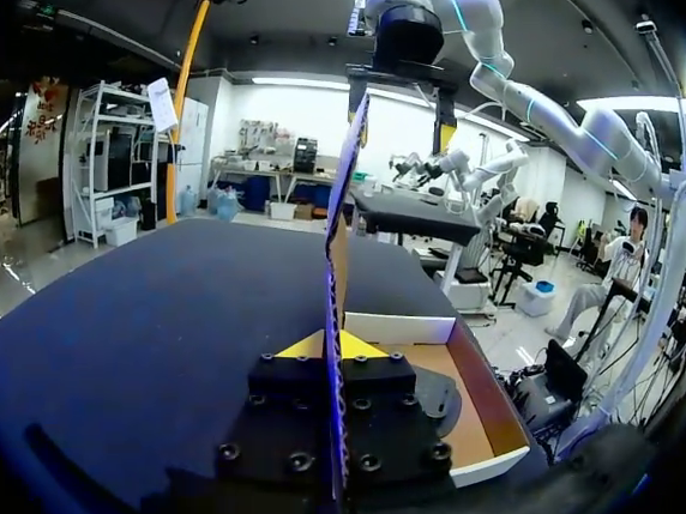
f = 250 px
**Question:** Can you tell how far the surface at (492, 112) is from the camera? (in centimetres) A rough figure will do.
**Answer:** 401 centimetres

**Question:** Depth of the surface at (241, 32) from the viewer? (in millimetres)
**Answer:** 2921 millimetres

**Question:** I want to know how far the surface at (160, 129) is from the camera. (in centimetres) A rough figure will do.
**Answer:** 67 centimetres

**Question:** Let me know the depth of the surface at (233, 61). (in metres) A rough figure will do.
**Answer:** 3.43 metres

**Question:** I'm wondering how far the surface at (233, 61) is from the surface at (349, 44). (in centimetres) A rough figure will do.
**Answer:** 225 centimetres

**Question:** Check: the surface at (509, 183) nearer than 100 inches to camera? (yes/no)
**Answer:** Yes

